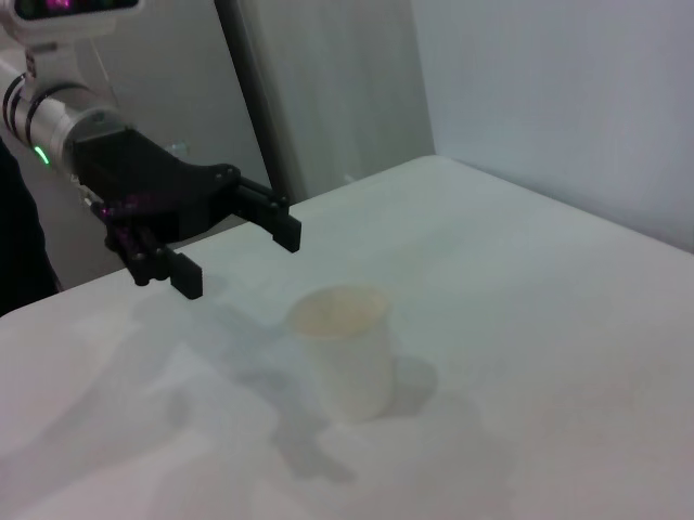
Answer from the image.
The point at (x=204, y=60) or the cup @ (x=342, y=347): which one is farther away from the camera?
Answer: The point at (x=204, y=60).
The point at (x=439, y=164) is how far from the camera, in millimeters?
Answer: 901 millimeters.
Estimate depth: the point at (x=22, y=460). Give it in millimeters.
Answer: 520 millimeters.
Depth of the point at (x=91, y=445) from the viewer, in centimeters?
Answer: 51.9 centimeters.
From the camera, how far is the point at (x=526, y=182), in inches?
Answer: 30.3 inches.
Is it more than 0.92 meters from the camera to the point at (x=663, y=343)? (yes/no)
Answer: No.
